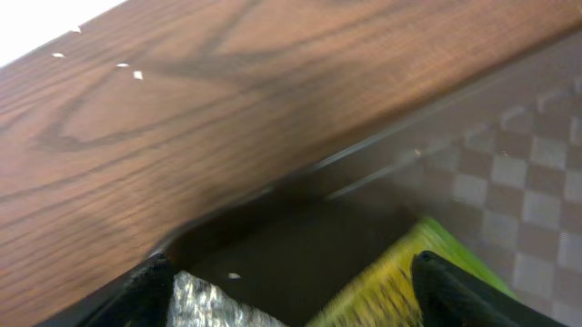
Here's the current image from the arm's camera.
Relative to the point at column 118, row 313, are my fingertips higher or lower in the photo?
higher
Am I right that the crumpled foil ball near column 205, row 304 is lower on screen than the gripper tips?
yes
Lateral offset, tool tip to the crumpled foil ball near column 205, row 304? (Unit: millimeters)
37 millimeters left
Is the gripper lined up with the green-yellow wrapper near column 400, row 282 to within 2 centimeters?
no
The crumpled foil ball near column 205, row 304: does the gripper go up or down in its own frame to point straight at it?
down
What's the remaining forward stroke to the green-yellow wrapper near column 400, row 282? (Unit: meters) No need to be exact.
about 0.01 meters
